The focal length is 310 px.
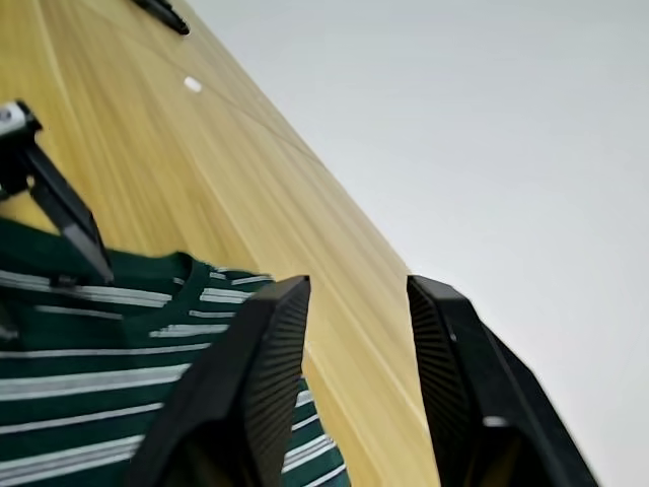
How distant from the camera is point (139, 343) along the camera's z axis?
19.1 cm

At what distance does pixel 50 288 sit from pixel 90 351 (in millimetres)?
43

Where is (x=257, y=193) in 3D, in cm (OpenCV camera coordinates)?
(-10.5, -9.9, 45.1)

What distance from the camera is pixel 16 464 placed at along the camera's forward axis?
122mm

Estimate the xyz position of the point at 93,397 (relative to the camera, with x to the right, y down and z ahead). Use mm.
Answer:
(-121, 70, 158)

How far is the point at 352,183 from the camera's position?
2.477 ft

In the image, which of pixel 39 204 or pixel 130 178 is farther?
pixel 130 178

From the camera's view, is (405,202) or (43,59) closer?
(43,59)

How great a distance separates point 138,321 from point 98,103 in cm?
25.1

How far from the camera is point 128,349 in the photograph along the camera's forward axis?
0.18 meters

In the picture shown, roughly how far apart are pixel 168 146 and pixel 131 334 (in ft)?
0.81

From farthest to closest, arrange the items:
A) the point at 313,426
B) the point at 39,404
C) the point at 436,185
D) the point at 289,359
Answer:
the point at 436,185, the point at 313,426, the point at 39,404, the point at 289,359

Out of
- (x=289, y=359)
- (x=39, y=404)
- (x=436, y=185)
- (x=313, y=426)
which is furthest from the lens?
(x=436, y=185)

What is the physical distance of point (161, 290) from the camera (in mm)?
223

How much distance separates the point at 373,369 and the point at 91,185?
338 mm

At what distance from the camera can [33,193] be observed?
0.15m

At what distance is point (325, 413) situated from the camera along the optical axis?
27.6 centimetres

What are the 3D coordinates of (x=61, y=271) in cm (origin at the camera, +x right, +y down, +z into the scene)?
(-15.7, 0.6, 18.0)

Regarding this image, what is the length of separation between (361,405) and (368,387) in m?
0.03

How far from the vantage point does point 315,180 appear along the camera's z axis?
28.94 inches

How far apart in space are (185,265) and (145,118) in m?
0.22

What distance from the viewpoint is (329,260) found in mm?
485
